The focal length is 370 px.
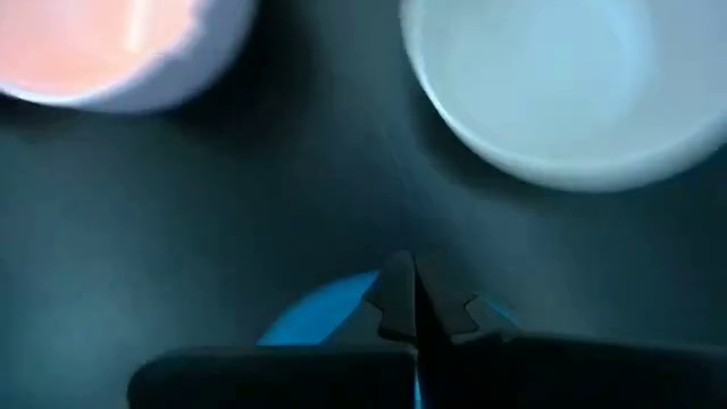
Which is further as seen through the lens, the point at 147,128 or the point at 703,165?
the point at 147,128

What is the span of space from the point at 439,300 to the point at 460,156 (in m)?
0.188

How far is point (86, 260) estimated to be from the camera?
29.2 cm

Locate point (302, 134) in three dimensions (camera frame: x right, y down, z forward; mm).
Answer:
(-45, -52, 267)

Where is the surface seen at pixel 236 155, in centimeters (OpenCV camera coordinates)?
(-9.6, -3.8, 27.5)

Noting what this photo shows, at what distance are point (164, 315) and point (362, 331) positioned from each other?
27.0 centimetres

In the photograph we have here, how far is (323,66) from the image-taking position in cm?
26.8

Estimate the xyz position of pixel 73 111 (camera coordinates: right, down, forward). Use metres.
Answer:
(-0.244, -0.079, 0.304)

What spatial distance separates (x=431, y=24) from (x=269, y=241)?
186 millimetres

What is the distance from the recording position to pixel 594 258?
228mm

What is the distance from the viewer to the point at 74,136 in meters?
0.302

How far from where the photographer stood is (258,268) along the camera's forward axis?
0.265 m

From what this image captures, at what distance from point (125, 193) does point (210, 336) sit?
0.132m

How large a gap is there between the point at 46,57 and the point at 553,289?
0.373 m

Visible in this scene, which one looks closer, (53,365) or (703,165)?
(703,165)

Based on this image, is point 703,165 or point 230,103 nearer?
point 703,165

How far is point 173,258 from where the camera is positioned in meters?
0.278

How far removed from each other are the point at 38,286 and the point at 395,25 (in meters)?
0.351

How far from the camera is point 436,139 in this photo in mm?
250

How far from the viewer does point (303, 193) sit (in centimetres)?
26.3

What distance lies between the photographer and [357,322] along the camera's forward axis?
0.214ft
